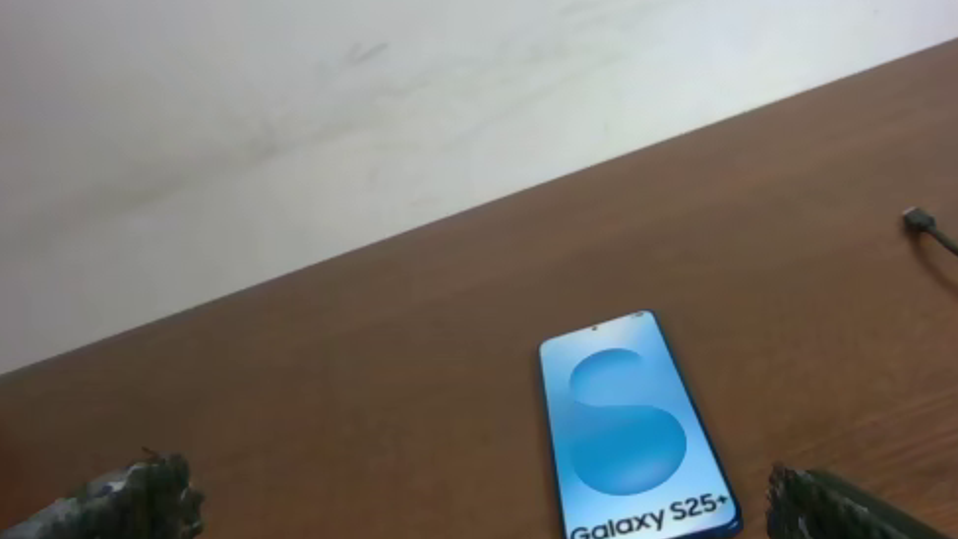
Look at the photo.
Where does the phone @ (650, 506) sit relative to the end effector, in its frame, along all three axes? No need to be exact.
Right: 0.07 m, down: 0.14 m and forward: 0.14 m.
